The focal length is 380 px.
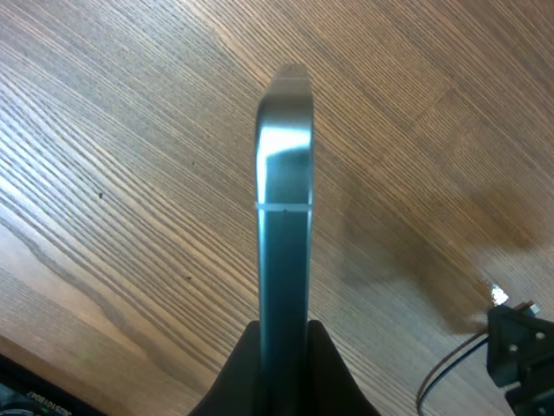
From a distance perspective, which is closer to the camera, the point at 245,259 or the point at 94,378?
the point at 245,259

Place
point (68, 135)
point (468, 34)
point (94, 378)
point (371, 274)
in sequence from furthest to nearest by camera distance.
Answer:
point (94, 378) → point (371, 274) → point (68, 135) → point (468, 34)

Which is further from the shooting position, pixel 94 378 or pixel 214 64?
pixel 94 378

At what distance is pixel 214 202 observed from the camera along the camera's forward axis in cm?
32.2

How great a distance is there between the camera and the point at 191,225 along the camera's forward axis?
32.8 cm

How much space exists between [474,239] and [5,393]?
45.1 cm

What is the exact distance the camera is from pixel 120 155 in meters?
0.309

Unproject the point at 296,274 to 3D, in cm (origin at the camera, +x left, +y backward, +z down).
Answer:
(-0.4, -6.9, 1.2)

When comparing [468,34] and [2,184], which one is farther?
[2,184]

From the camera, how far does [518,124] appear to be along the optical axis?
30.3 centimetres

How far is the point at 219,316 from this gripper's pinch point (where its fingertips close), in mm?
274

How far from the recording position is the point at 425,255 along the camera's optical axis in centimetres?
33.8

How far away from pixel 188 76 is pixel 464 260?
28.9cm

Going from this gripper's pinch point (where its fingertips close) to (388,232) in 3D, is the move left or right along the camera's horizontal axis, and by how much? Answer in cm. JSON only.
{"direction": "right", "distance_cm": 9.7}

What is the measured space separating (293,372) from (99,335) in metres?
0.346

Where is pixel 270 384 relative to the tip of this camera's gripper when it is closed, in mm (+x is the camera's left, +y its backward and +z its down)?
(3, 20, 1)

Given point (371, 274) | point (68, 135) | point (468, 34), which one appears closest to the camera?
point (468, 34)

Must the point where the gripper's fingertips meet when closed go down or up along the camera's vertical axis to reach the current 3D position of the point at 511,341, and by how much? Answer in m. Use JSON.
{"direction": "down", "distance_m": 0.070}

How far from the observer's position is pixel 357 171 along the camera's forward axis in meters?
0.314

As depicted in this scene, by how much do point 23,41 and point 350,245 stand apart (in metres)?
0.305

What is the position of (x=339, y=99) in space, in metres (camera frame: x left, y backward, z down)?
(-0.050, -0.297, -0.086)

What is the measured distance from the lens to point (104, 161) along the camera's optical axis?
310 mm

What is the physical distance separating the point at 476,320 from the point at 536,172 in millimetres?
150

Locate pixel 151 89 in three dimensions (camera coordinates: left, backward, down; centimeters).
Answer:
(9.8, -29.4, -9.2)

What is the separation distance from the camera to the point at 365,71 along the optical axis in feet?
0.955

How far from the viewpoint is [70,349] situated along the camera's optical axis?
14.38 inches

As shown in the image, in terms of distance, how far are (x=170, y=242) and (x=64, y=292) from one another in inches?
4.46
